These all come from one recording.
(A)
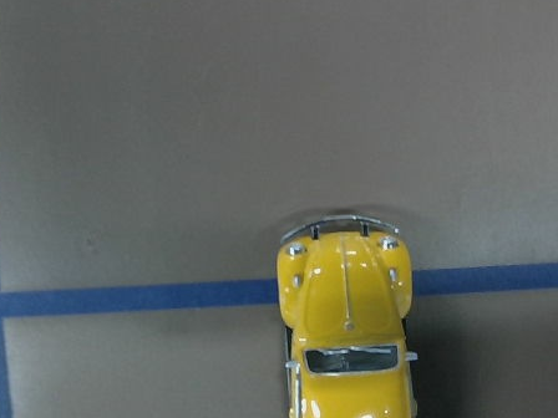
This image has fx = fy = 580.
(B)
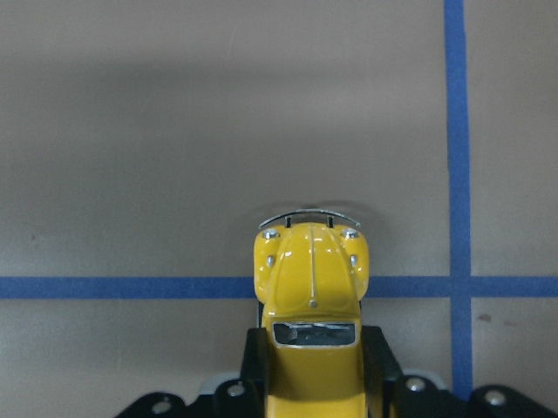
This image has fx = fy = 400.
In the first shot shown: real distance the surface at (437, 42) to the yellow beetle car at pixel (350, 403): 13.4 centimetres
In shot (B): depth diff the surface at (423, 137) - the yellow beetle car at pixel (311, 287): 4.7 centimetres
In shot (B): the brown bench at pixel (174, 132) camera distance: 19.2 centimetres
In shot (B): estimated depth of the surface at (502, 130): 19.8 centimetres
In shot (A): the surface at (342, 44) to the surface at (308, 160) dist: 4.5 centimetres
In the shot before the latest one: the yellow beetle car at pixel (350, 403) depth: 18.4 centimetres
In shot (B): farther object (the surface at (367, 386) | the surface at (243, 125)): the surface at (243, 125)
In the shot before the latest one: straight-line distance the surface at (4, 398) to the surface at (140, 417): 5.3 centimetres
